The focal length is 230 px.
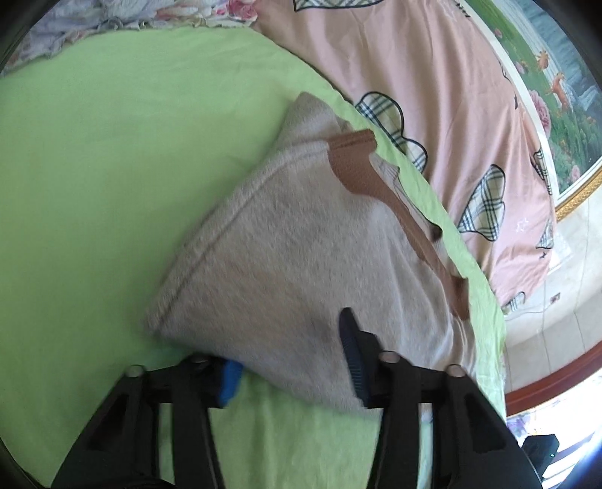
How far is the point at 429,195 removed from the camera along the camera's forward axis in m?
0.425

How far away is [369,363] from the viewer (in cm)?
7.6

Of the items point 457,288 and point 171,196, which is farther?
point 457,288

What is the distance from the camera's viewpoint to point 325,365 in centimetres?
11.8

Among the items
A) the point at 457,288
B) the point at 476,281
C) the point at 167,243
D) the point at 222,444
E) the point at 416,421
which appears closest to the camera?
the point at 416,421

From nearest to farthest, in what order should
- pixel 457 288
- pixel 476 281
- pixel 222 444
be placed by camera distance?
pixel 222 444
pixel 457 288
pixel 476 281

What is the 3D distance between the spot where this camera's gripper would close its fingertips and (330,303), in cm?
2.1

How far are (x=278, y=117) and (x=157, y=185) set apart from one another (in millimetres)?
155

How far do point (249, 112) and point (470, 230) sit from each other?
1.965 feet

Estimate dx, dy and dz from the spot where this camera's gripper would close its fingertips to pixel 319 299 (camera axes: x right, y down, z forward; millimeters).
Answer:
(13, -7, 2)

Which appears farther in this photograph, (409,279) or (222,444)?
(409,279)

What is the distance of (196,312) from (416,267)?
0.221 meters

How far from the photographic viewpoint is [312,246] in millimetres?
140

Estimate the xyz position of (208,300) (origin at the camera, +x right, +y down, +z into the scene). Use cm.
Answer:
(-4.0, 2.2, 9.9)

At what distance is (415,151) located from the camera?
39.6 centimetres

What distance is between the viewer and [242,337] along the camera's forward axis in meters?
0.104

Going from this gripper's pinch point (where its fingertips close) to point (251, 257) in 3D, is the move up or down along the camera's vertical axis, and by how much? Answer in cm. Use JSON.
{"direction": "up", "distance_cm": 3.2}

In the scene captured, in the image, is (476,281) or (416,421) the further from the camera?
(476,281)

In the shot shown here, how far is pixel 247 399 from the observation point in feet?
0.318

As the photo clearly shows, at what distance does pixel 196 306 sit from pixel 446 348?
28.5 centimetres

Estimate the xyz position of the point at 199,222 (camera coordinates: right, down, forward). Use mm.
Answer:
(-55, -17, 122)

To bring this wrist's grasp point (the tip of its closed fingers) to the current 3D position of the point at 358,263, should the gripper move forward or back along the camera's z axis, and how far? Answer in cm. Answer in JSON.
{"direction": "forward", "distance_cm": 2.8}

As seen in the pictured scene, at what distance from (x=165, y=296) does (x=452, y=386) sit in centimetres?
11.8

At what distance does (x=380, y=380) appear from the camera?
69 mm

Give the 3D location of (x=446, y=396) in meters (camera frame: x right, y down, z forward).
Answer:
(0.051, 0.049, 0.055)

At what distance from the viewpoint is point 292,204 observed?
14.3 cm

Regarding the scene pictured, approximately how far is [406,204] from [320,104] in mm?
205
